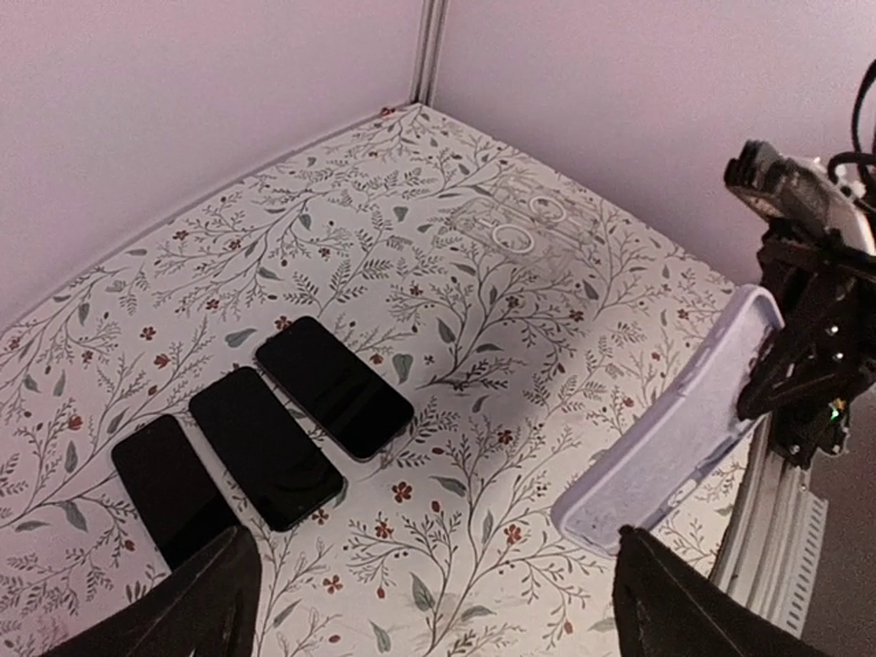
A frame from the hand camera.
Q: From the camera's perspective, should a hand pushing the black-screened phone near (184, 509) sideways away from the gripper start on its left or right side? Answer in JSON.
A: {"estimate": "right"}
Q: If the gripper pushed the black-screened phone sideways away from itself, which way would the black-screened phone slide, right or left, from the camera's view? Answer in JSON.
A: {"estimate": "left"}
